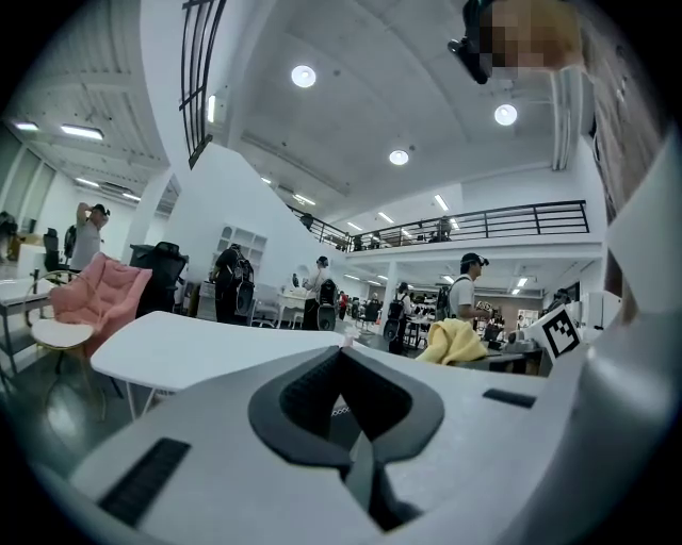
Query: From the camera, how far is the cloth located at (456, 343)? Measure in m. Just the number.
Result: 0.16
Query: What's the length of the vector from the spot at (487, 218) to the cloth located at (456, 343)? Measure in m. Just the number.
Result: 4.88
Query: Distance of the spot at (220, 147) relative to the spot at (207, 216)? Measure in m. Just the number.
Result: 1.70
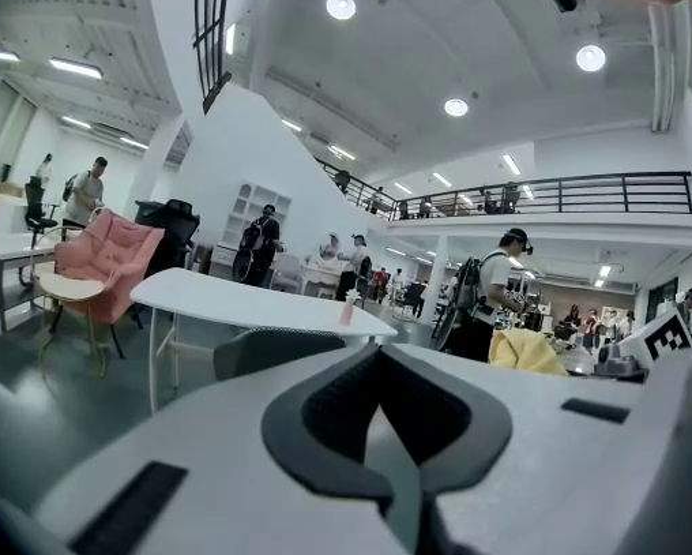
Query: From the camera, how far is the spot at (565, 233)? Measure in m. Just the number.
Result: 2.32
Query: What's the length of the vector from the spot at (263, 156) to the spot at (326, 201)? Measure in m. Just the number.
Result: 1.53
Query: Distance of the spot at (537, 319) relative to the spot at (264, 135)? Measure in m. Just the number.
Result: 6.50
